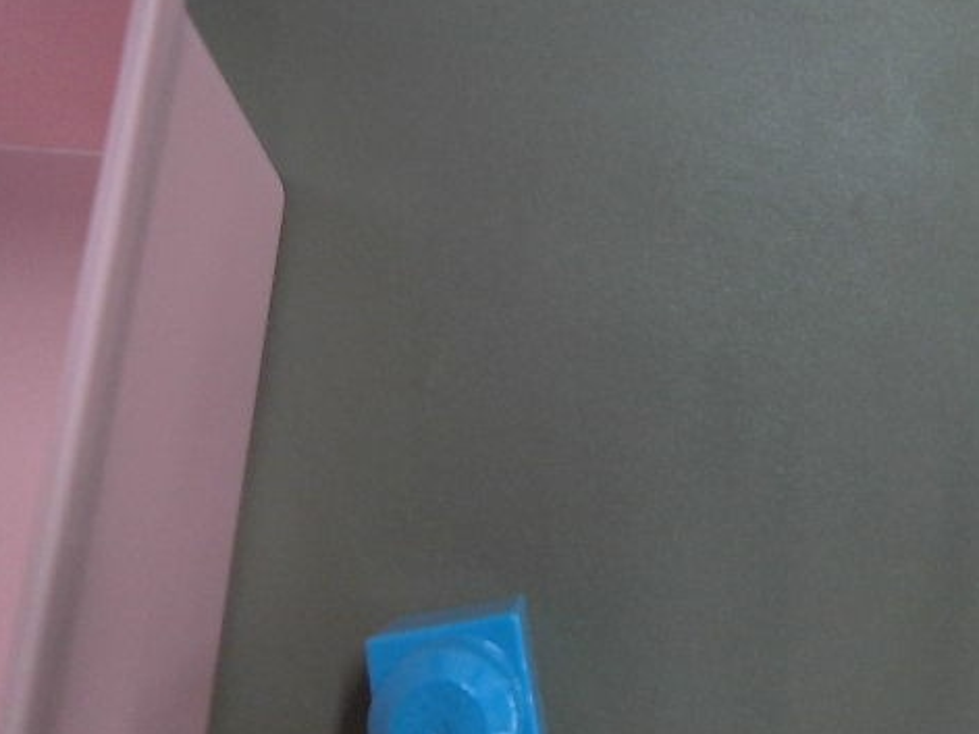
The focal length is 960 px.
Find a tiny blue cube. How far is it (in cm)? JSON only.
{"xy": [454, 714], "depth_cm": 17.0}
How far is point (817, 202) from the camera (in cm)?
24.4
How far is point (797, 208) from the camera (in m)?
0.244
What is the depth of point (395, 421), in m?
0.236
